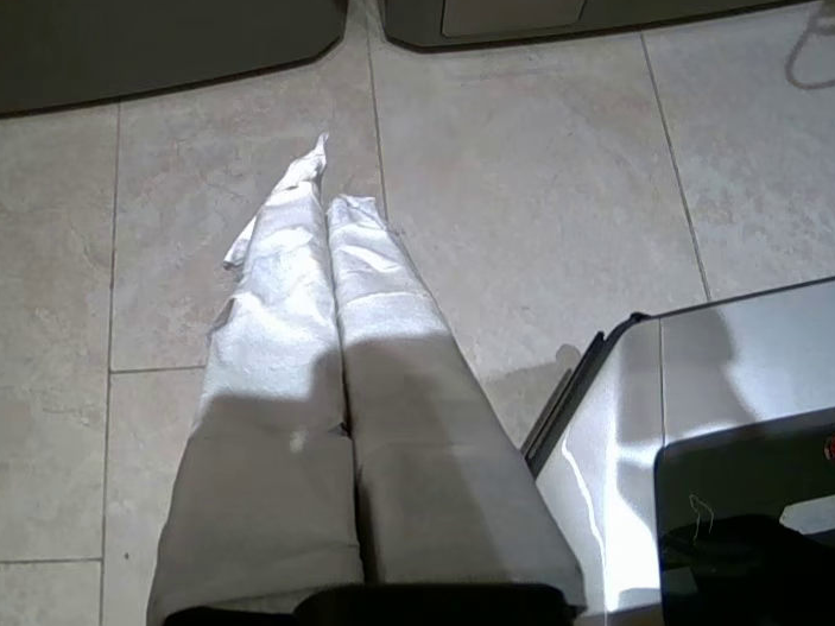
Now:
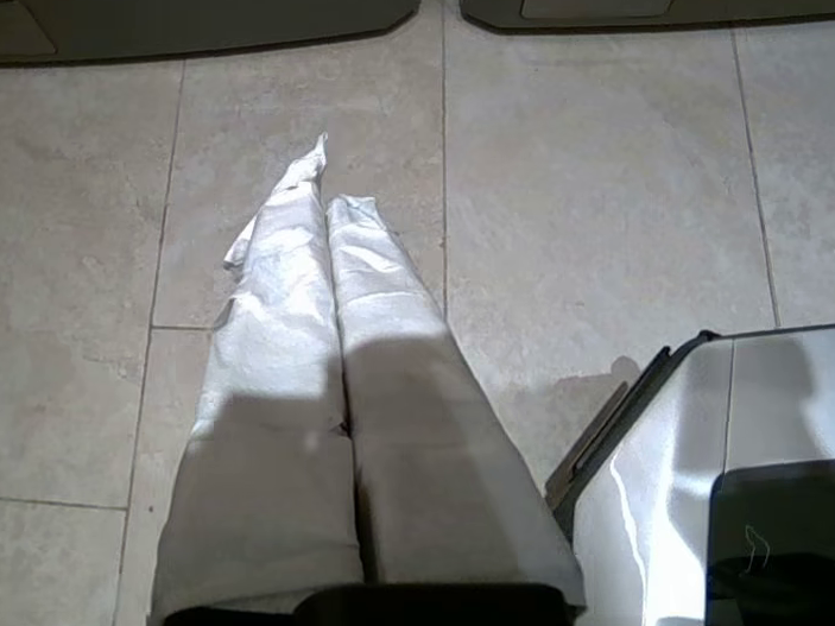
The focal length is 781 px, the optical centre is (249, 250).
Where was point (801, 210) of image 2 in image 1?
[722, 198]
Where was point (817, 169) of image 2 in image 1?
[733, 157]
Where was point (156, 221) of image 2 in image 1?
[105, 266]
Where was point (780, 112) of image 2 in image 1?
[693, 106]
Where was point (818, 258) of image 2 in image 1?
[743, 242]
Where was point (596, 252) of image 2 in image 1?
[536, 256]
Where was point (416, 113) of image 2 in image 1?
[351, 136]
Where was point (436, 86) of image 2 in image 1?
[368, 108]
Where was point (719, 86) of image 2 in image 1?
[634, 86]
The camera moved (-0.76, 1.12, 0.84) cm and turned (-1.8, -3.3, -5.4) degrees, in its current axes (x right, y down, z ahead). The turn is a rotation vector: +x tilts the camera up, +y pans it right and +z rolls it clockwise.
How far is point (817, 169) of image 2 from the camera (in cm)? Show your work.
In image 1: (733, 157)
Lens distortion: small
Corrected for the turn = (733, 157) rotated by (1.8, 3.3, 5.4) degrees = (808, 178)
Parallax in x = 808 − 817 = -9 px, too small to triangulate
Estimated depth ≈ 86.4 cm
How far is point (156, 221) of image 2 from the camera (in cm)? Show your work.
In image 1: (105, 266)
Lens distortion: small
Corrected for the turn = (105, 266) rotated by (1.8, 3.3, 5.4) degrees = (151, 230)
Parallax in y = 230 − 221 = 9 px, too small to triangulate
Estimated depth ≈ 99.3 cm
